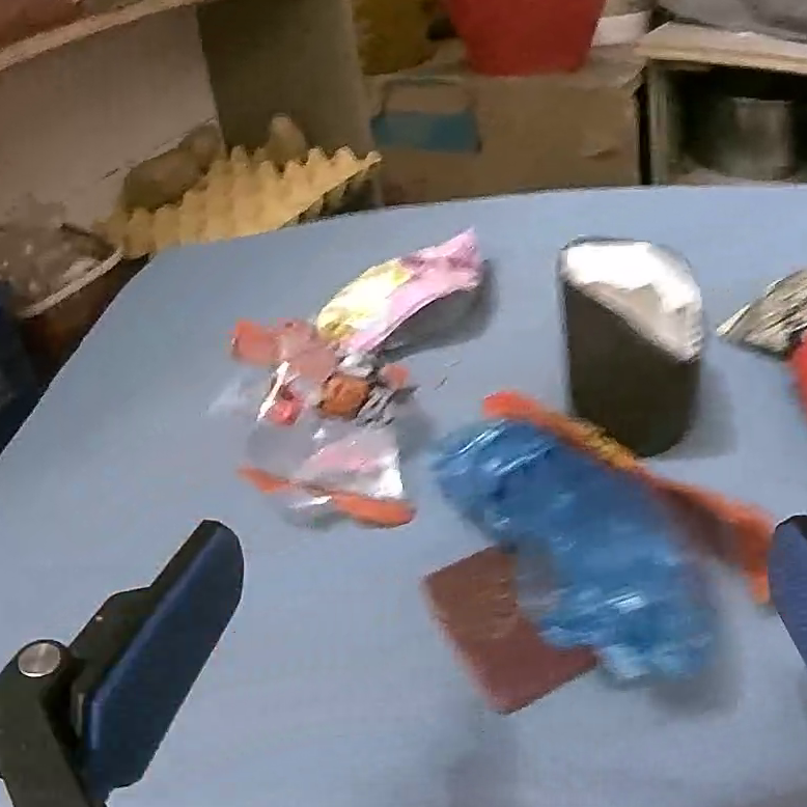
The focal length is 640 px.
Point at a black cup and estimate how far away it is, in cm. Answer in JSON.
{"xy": [630, 351], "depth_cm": 23.1}
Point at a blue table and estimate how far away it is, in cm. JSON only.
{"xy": [314, 725], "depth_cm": 17.7}
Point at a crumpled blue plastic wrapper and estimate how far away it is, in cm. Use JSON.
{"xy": [584, 558], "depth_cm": 15.3}
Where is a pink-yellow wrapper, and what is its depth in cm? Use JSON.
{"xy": [397, 288], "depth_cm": 33.0}
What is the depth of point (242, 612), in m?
0.214
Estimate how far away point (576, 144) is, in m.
0.698
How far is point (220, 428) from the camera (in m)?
0.305
